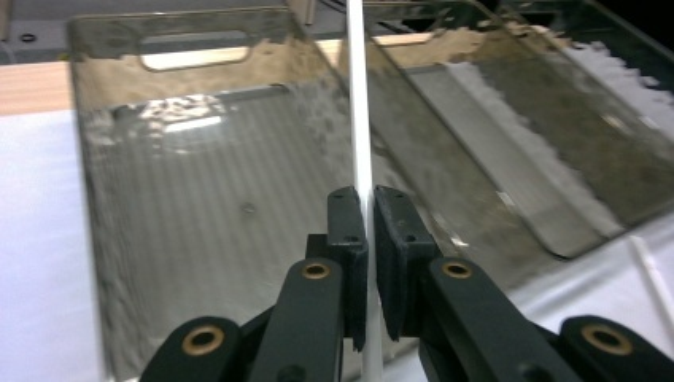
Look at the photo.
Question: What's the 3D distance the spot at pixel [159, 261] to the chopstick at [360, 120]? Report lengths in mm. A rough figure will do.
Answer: 162 mm

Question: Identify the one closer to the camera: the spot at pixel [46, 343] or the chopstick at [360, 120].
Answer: the chopstick at [360, 120]

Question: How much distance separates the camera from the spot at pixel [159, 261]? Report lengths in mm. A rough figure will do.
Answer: 212 mm

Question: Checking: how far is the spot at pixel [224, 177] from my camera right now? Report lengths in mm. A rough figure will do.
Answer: 258 mm

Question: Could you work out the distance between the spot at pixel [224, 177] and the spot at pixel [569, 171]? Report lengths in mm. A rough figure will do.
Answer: 297 mm

